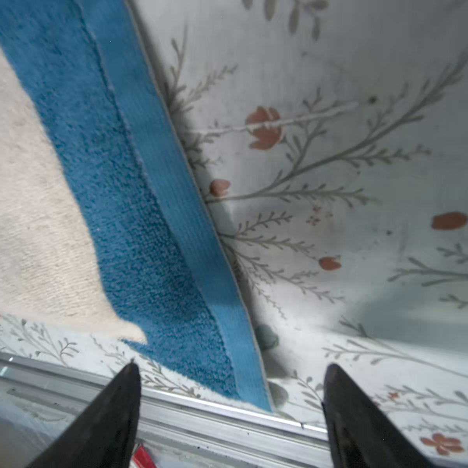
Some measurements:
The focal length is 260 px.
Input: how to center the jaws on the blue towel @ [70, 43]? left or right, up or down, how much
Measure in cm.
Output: Approximately 5.1 cm to the left and 9.9 cm up.
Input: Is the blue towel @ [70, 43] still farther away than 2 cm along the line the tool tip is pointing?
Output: yes
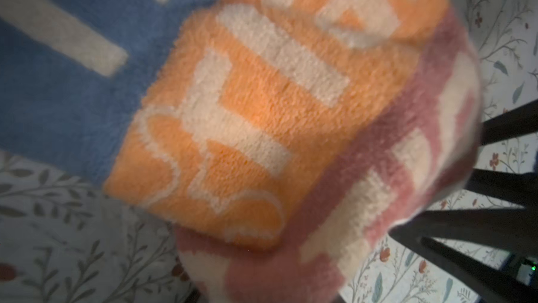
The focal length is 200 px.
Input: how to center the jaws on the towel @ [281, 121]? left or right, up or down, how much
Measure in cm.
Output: Approximately 0.7 cm to the right and 7.4 cm up.
